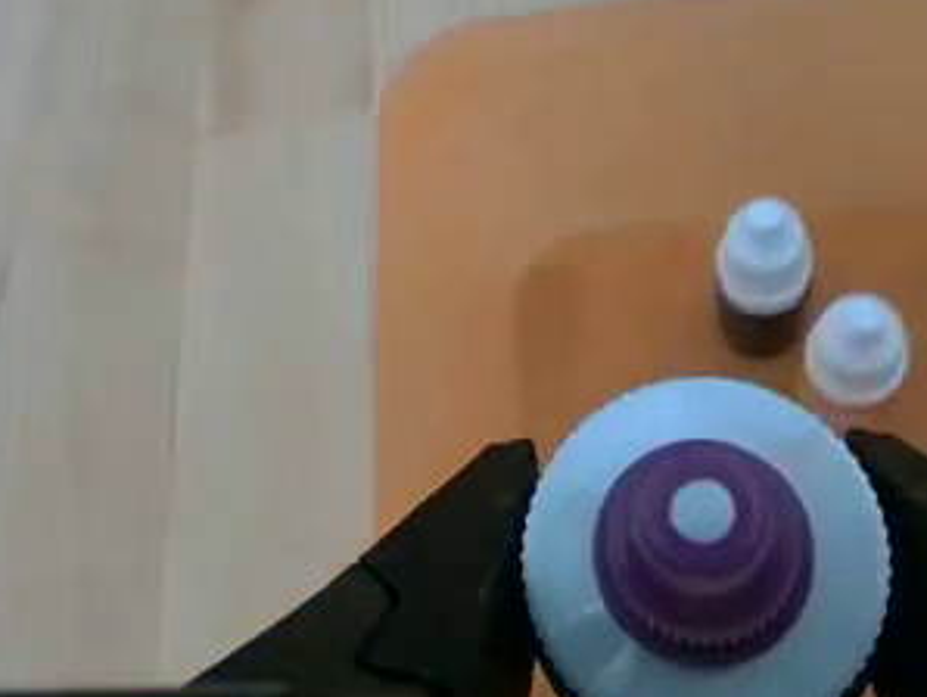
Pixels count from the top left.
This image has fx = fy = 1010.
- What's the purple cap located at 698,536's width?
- 1.7 centimeters.
